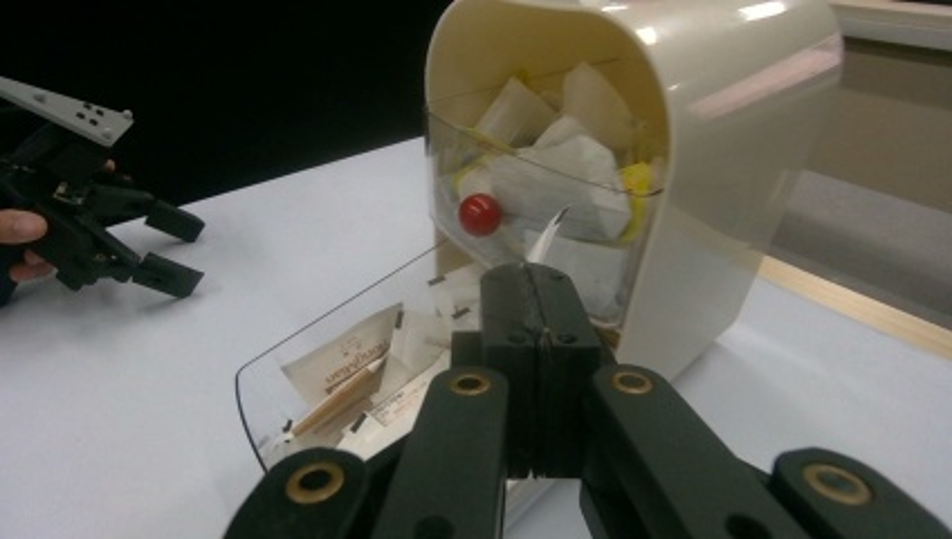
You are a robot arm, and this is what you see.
Taking depth into account, the box @ (717, 135) and the red knob @ (479, 212) are 8.6 centimetres apart.
The red knob measures 1.7 centimetres across.
Between the box and the red knob, the one closer to the camera is the box.
